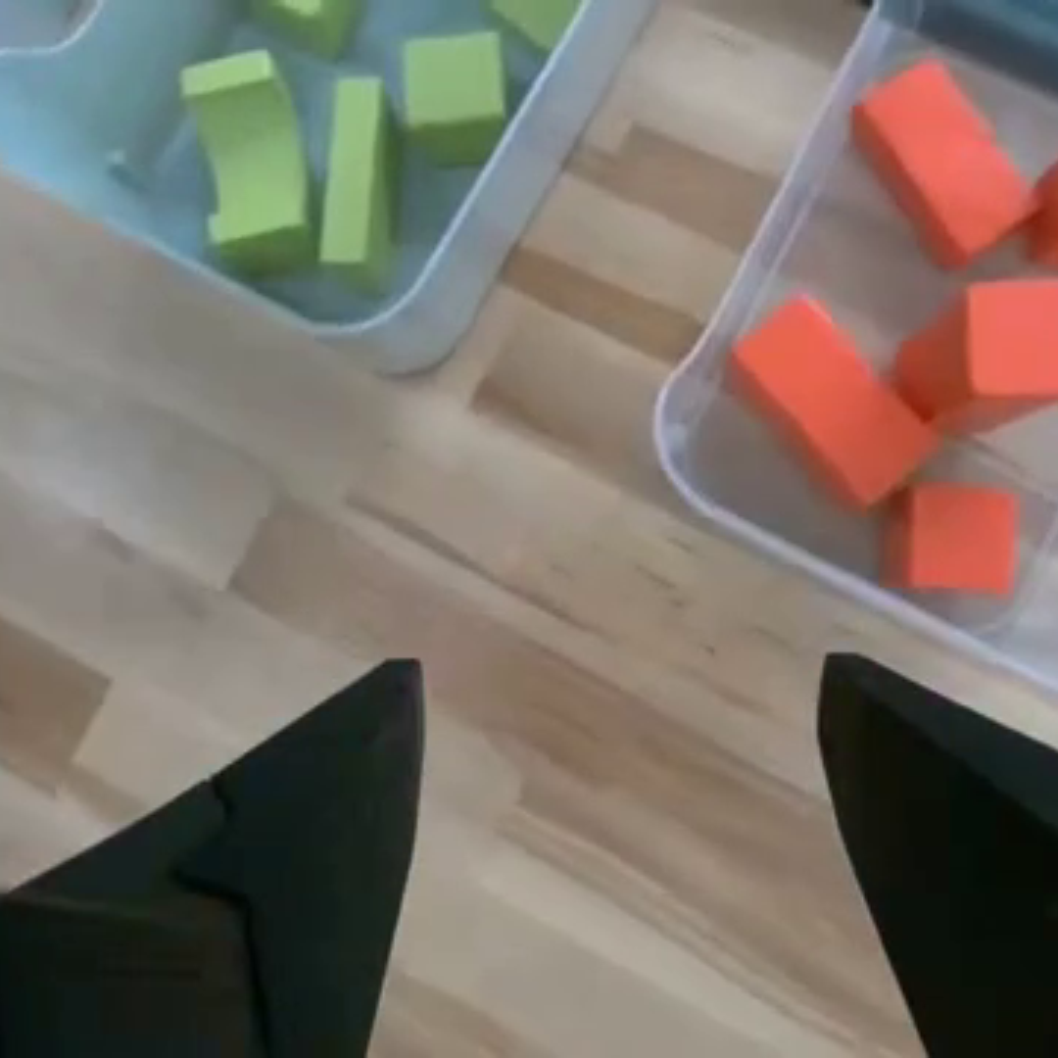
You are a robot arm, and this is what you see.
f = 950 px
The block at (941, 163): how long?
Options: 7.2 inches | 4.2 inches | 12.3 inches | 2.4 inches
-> 2.4 inches
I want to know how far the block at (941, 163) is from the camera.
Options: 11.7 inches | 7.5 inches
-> 11.7 inches
